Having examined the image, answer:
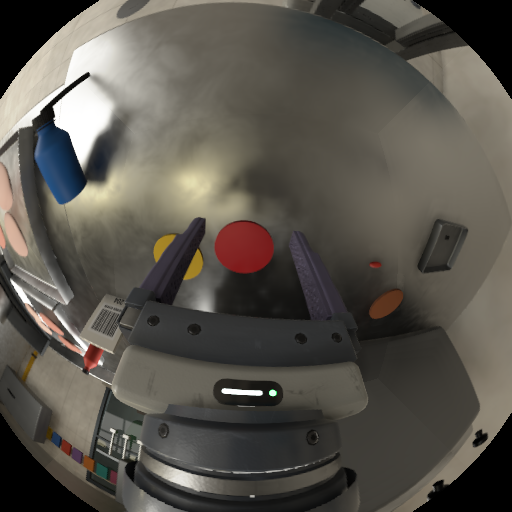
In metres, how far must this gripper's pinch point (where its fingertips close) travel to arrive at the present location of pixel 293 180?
0.08

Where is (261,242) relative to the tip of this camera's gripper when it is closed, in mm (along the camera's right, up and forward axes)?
(14, -6, 55)

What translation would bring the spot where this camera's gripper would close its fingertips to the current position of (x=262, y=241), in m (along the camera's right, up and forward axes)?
(0.015, -0.005, 0.054)

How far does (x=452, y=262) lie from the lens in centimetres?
23.8

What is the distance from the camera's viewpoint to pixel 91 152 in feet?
0.48

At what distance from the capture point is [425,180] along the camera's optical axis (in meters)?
0.17

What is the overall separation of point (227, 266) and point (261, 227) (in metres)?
0.07

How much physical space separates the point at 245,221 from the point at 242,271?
2.87 inches

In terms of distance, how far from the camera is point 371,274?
26.5 cm

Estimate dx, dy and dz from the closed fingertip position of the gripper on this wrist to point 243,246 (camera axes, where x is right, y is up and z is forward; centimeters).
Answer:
(-0.9, -1.1, 5.8)

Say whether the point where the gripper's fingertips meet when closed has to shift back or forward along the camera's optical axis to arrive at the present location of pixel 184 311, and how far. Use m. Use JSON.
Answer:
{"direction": "back", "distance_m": 0.107}

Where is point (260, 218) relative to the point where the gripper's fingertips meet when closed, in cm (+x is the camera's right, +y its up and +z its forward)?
(1.2, 2.2, 4.6)

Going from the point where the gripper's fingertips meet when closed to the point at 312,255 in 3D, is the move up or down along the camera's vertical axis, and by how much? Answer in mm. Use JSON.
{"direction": "down", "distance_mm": 22}

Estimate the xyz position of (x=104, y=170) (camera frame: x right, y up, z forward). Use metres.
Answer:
(-0.205, 0.116, 0.164)

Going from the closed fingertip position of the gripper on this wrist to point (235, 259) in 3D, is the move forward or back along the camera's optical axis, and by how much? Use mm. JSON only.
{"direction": "forward", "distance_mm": 68}

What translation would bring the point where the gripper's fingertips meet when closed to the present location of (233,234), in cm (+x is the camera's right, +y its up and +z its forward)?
(-2.0, 0.3, 4.9)

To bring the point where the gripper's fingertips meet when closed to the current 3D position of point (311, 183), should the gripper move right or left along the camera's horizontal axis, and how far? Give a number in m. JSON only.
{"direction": "right", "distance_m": 0.070}

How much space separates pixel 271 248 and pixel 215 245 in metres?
0.07

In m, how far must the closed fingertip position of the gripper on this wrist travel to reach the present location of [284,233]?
0.07

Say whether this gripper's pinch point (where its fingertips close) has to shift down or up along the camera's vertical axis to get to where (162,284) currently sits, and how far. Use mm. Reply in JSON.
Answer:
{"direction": "down", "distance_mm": 37}
